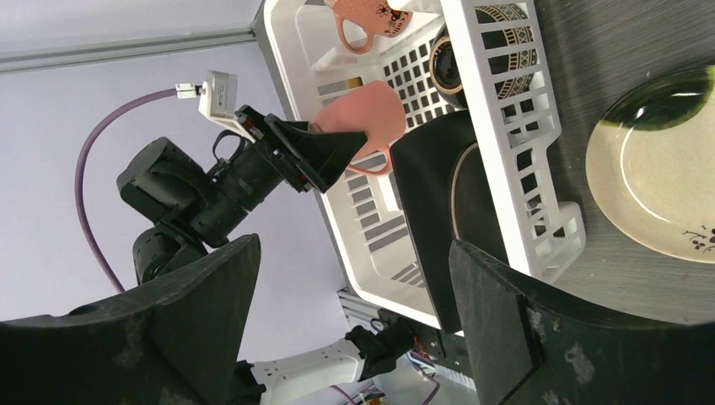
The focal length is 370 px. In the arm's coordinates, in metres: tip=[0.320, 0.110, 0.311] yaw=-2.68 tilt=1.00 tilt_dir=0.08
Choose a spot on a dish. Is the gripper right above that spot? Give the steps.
Dish: at (651, 143)
Where the gripper would land: (653, 118)
Gap right in the picture ≈ 0.005 m
Gap up in the picture ≈ -0.021 m
Picture right, in the arm's axes = (cos(yaw), sin(yaw)) = (cos(-2.68), sin(-2.68)) = (-0.895, -0.445)
Picture up, in the arm's axes = (-sin(yaw), cos(yaw)) = (0.445, -0.895)
Move = gap right × picture right + gap up × picture up = 0.005 × (-0.895, -0.445) + (-0.021) × (0.445, -0.895) = (-0.014, 0.017) m
Goal = tip + move = (0.320, 0.110) + (-0.014, 0.017) = (0.306, 0.127) m
Distance to move = √((-0.014)² + 0.017²) = 0.022 m
Lined up (within 0.02 m)? 0.022 ≥ 0.02, so no
